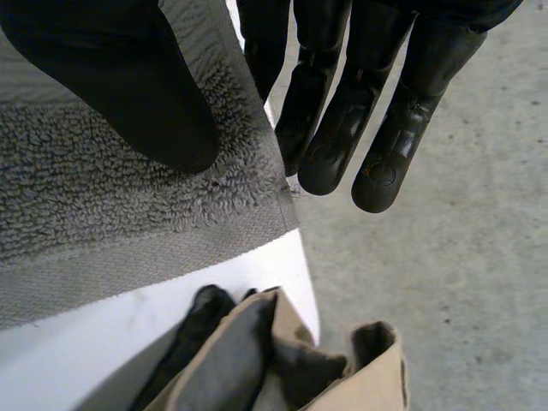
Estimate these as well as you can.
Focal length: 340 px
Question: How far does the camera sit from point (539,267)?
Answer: Approximately 47.9 centimetres

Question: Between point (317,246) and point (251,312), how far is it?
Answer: Approximately 36.8 centimetres

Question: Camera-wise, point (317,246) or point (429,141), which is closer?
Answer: Point (429,141)

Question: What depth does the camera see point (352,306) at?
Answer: Approximately 58.8 centimetres

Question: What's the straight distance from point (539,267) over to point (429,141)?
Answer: Approximately 23.8 centimetres

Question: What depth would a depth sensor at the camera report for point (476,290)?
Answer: Approximately 51.3 centimetres

